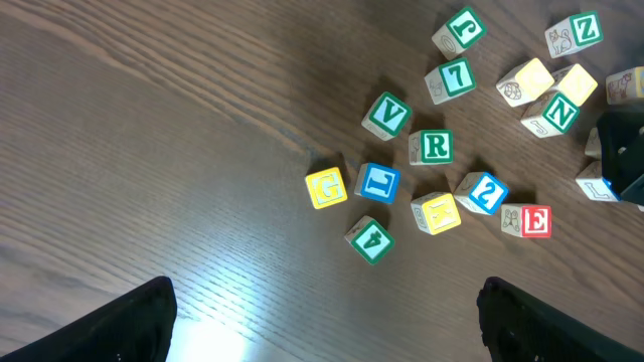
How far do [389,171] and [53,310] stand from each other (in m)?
0.323

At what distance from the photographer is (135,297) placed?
78 millimetres

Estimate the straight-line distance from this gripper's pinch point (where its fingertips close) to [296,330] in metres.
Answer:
0.241

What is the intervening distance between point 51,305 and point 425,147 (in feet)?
1.184

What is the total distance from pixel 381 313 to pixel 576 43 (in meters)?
0.315

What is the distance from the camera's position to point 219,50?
301 mm

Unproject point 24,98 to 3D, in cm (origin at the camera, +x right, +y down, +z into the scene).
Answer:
(-26.4, -7.3, 28.5)

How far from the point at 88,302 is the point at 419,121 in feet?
1.148

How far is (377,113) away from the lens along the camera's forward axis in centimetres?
28.5

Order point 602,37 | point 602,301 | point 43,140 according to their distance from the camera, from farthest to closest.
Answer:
1. point 602,301
2. point 602,37
3. point 43,140

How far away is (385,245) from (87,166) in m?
0.276

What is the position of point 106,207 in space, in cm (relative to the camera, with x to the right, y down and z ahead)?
(-19.7, 2.4, 29.2)

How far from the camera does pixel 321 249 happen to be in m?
0.311

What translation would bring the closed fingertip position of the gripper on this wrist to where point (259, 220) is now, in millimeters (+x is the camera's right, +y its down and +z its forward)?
(-60, 3, 210)

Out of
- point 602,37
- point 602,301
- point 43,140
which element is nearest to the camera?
point 43,140

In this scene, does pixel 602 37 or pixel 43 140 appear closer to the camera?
pixel 43 140

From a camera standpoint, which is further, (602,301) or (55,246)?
(602,301)

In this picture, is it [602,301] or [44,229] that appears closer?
[44,229]

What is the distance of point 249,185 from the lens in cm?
30.4

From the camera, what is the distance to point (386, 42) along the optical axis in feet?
1.039

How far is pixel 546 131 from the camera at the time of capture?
1.032ft

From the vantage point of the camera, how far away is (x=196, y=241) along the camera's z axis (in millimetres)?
300

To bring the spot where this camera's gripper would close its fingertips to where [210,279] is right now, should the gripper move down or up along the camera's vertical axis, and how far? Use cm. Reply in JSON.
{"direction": "down", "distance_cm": 5.7}

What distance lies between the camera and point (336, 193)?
28.2cm

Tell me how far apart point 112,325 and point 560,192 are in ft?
1.294

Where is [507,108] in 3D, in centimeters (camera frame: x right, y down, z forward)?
(18.6, -7.4, 32.9)

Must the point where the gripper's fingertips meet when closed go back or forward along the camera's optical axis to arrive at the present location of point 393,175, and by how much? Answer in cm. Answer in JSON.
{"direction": "forward", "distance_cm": 19.2}
